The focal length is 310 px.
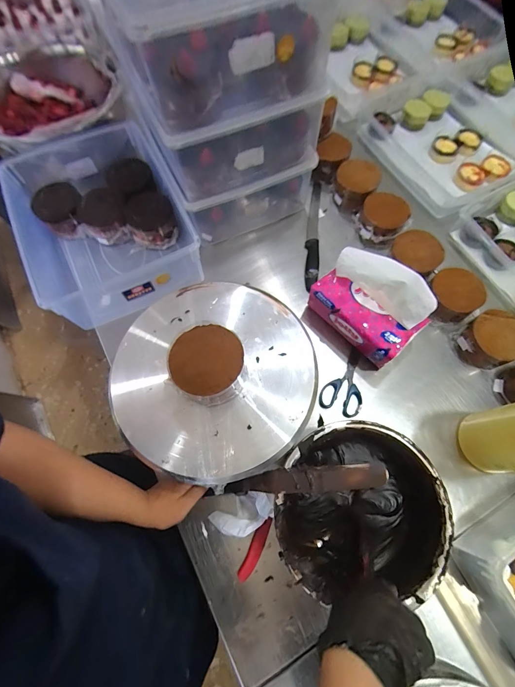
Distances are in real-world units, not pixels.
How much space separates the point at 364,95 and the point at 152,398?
0.873 m

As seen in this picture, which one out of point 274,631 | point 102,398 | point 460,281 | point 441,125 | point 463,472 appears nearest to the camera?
point 274,631

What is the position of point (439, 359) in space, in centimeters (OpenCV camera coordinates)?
(35.4, 3.3, 58.6)

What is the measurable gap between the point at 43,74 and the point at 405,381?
1.018m

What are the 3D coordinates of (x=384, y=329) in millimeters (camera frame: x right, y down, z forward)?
(211, -22, 502)

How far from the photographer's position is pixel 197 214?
0.603 metres

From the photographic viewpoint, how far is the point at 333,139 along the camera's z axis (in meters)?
0.702

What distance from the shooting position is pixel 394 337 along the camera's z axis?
0.498m

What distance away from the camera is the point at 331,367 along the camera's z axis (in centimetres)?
57.5

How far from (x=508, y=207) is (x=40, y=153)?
38.26 inches

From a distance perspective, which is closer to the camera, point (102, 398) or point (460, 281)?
point (460, 281)

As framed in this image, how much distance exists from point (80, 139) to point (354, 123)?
25.41 inches

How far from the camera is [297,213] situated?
2.302 ft

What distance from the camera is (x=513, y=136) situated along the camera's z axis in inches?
28.39

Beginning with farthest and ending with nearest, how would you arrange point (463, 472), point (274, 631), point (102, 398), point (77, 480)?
1. point (102, 398)
2. point (463, 472)
3. point (274, 631)
4. point (77, 480)

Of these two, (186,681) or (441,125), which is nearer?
(186,681)

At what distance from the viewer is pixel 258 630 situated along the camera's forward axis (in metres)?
0.429

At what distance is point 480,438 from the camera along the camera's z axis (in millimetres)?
474

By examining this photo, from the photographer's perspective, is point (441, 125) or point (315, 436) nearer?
point (315, 436)

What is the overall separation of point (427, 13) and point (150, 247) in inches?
42.86

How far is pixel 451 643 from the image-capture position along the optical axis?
0.423m

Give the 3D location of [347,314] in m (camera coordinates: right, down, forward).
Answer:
(0.153, -0.048, 0.520)

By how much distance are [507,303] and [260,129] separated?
57.6 centimetres
